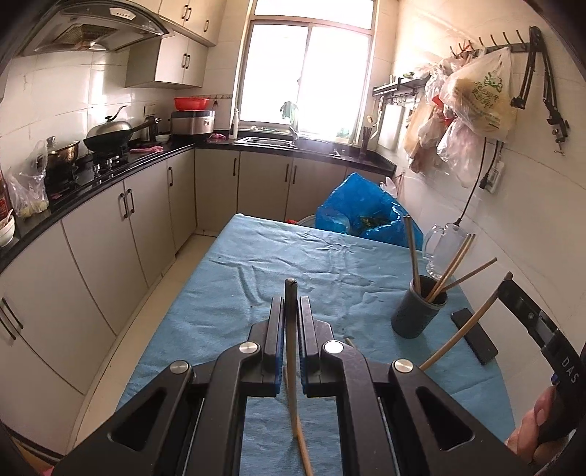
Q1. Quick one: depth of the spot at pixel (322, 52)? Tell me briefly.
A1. 147 cm, roughly.

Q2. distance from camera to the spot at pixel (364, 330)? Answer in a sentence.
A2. It's roughly 38 cm from the lens.

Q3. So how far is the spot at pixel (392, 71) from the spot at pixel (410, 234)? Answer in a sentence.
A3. They're about 197 cm apart.

